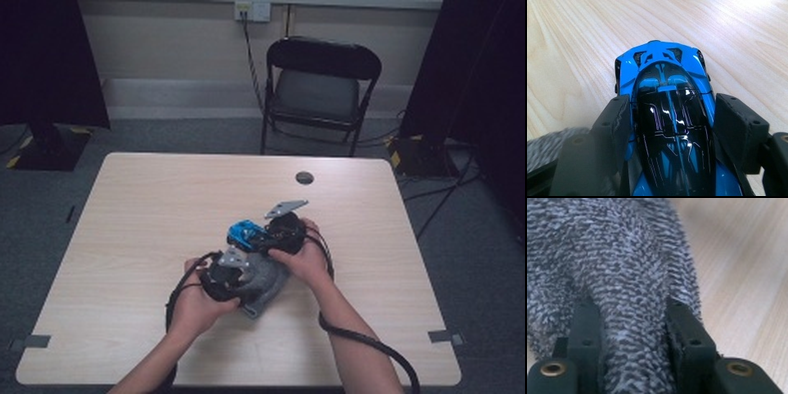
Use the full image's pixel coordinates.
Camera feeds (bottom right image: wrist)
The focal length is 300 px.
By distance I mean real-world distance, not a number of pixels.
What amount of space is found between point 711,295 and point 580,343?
11.6 cm

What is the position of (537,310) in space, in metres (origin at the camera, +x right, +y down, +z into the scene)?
(-0.036, 0.004, 0.085)

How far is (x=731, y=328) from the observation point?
0.169 m

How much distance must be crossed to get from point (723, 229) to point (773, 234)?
0.036 m

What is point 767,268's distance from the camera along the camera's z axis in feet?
0.651

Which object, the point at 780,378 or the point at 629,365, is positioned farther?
the point at 780,378

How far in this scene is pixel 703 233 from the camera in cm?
19.5

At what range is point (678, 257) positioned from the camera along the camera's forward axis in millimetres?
103

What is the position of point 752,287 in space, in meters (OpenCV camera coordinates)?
(0.054, -0.005, 0.188)

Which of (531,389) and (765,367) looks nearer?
(531,389)

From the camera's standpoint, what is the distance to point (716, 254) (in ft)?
0.626

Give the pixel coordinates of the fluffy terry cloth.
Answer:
(583, 255)

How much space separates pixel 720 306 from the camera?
17.4 cm

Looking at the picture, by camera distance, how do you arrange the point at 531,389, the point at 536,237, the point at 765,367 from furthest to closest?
the point at 765,367 → the point at 536,237 → the point at 531,389

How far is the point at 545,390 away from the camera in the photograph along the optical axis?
0.188 ft

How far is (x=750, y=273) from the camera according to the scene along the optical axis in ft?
0.630

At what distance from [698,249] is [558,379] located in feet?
0.464

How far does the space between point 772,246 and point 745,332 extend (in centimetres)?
6.8
